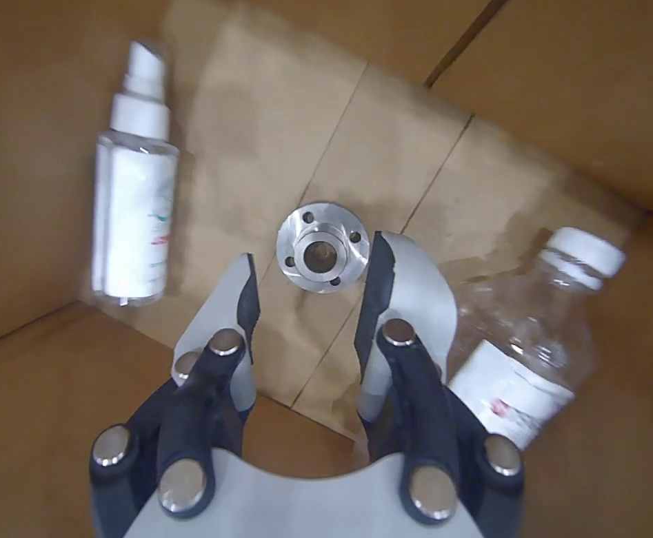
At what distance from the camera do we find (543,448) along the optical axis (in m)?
0.170

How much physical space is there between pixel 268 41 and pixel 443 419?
0.193m

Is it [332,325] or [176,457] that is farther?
[332,325]

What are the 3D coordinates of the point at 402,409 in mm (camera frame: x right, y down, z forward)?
(16, 31, 74)

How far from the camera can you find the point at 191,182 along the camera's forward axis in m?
0.195

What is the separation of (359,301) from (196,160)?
131 millimetres

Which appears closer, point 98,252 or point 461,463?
point 461,463

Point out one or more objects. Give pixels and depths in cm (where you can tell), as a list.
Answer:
- clear plastic bottle (534, 351)
- white spray bottle (136, 213): 16.8 cm
- round metal flange (321, 251): 19.5 cm

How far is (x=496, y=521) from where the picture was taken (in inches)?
2.38

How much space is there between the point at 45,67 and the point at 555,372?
0.254m

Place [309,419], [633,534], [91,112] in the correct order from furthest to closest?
[309,419], [91,112], [633,534]

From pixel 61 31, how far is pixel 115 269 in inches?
4.37

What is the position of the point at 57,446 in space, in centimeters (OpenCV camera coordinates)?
(-12.6, 8.3, 14.5)

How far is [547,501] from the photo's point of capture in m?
0.153

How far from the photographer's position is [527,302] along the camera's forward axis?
0.158 metres

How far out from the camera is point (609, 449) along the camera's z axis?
13.9 centimetres

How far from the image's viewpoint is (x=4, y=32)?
0.101 metres

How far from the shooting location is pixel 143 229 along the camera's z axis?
173 mm
